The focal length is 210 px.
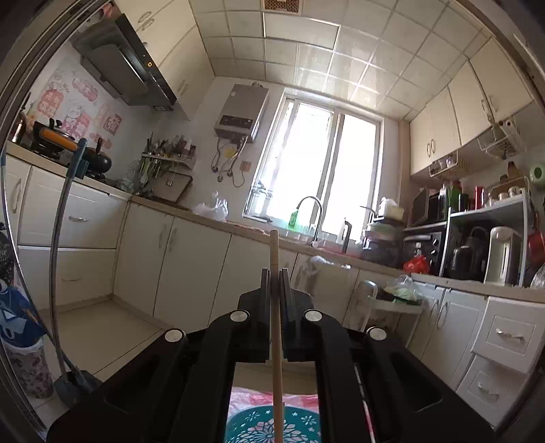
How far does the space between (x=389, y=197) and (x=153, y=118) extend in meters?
2.375

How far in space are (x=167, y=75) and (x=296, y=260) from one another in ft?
5.237

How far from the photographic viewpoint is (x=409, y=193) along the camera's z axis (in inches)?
65.95

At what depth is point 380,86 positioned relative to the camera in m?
1.461

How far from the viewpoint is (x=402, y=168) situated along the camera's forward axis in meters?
1.713

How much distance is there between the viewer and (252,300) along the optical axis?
93 mm

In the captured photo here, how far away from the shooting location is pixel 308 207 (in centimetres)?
174.7

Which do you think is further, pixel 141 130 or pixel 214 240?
pixel 141 130

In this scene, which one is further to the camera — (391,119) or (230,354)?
(391,119)

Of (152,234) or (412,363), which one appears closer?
(412,363)

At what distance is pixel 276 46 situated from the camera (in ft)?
4.381

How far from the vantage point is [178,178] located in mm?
1653

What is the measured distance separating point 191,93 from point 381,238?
2009 mm

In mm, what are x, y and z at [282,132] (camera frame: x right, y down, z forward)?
(111, -842, 1864)

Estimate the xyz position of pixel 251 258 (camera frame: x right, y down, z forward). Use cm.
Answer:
(-10.7, 19.9, 113.3)

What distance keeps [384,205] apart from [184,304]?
162.1cm

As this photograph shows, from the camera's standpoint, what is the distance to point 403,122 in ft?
5.868
